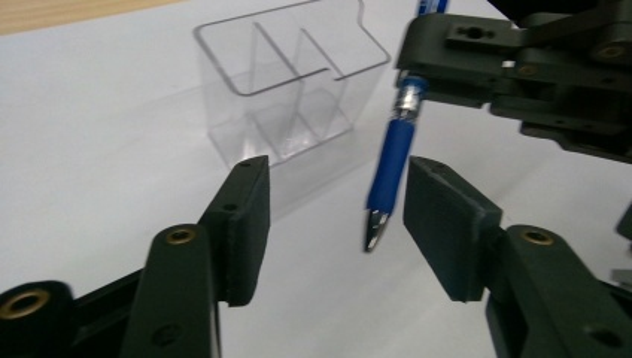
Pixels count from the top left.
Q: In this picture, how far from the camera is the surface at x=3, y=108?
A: 10.0 in
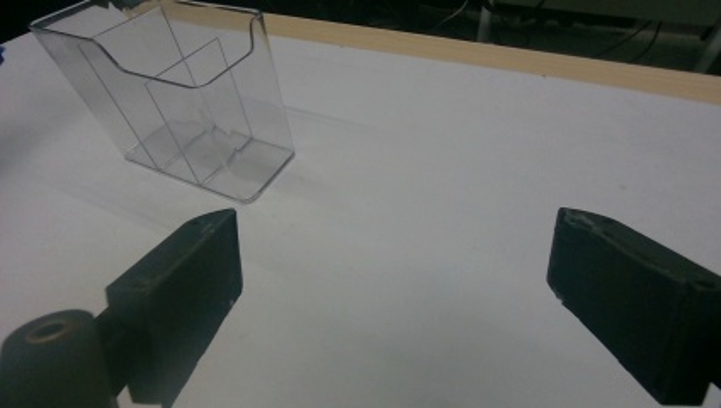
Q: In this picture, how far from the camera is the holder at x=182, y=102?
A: 7.4 in
